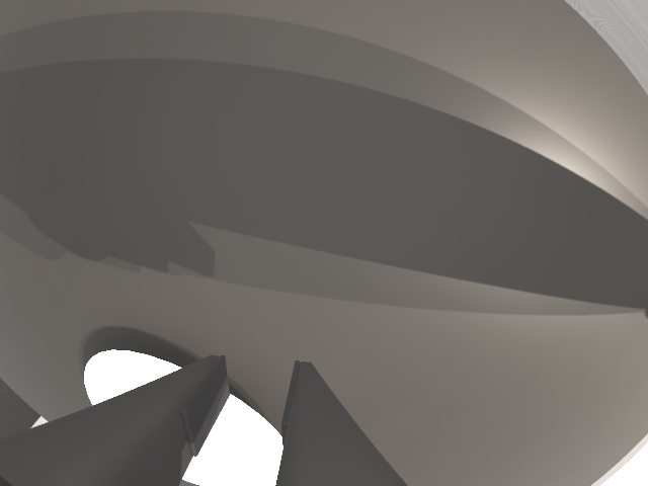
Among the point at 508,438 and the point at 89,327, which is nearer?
the point at 89,327

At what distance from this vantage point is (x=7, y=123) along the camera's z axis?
137 millimetres

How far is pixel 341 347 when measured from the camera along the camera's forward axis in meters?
0.18

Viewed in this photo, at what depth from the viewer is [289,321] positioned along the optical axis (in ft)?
0.57

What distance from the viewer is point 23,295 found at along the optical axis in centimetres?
19.3

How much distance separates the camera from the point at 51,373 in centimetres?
22.9

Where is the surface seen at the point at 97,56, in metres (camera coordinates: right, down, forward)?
(-0.142, -0.117, 0.125)

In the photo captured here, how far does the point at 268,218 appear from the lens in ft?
0.51

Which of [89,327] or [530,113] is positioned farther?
[89,327]

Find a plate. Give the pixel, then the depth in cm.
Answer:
(230,440), 21.8 cm

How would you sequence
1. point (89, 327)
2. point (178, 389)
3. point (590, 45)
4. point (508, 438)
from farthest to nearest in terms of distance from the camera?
point (508, 438) → point (89, 327) → point (590, 45) → point (178, 389)

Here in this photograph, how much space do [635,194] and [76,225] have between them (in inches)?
15.88

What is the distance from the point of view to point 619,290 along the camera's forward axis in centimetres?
15.7

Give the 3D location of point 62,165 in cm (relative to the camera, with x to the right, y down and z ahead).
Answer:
(-18.2, -5.4, 14.9)

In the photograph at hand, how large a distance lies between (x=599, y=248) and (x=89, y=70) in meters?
0.36

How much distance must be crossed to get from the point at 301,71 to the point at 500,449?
363 millimetres

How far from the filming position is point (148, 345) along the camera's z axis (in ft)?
0.63

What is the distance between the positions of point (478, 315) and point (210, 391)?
6.25 inches
